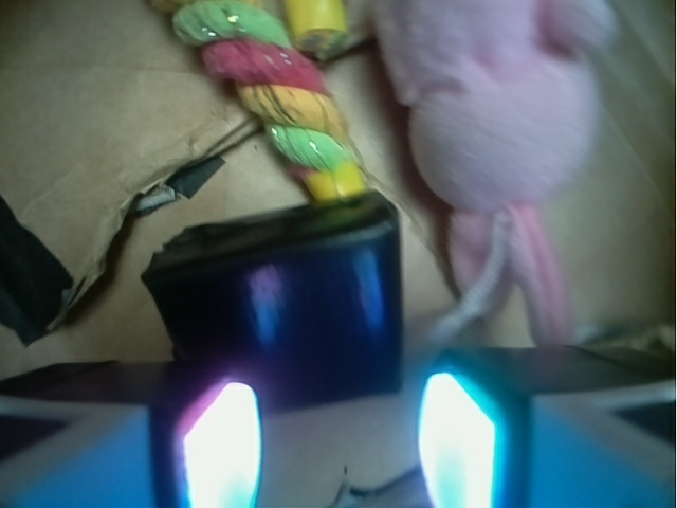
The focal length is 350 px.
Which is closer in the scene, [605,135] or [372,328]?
[372,328]

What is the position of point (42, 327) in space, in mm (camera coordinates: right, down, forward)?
(-75, 18, 88)

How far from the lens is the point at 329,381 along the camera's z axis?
73mm

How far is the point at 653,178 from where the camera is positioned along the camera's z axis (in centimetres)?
9.2

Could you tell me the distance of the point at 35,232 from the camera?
3.41 inches

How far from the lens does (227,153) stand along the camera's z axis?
0.088 meters

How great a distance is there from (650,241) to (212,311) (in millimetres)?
122

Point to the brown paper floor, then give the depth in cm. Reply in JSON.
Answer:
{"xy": [94, 127], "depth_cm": 8.5}

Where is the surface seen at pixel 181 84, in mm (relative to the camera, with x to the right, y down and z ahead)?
(-35, -44, 86)

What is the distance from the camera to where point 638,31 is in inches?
3.42

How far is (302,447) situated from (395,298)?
0.055 meters

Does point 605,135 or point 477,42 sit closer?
point 477,42

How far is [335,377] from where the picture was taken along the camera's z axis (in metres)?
0.073

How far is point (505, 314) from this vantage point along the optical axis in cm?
9.4

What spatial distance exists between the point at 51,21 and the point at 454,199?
11.3 cm

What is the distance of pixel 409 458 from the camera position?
9.7cm
